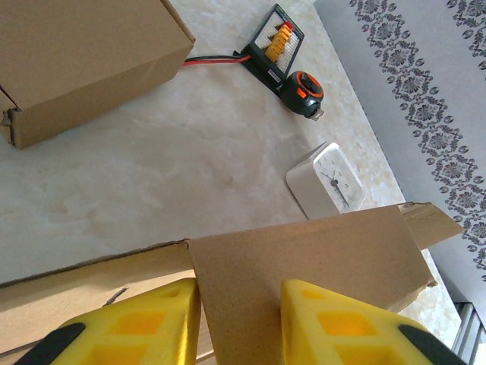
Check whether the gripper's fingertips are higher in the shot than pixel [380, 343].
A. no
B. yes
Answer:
B
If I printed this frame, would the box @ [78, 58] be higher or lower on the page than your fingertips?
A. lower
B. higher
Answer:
B
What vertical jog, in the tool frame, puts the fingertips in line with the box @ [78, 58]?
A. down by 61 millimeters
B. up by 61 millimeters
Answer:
B
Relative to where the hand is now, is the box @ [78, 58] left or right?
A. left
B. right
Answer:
A
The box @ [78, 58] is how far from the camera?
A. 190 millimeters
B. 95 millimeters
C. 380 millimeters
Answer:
A
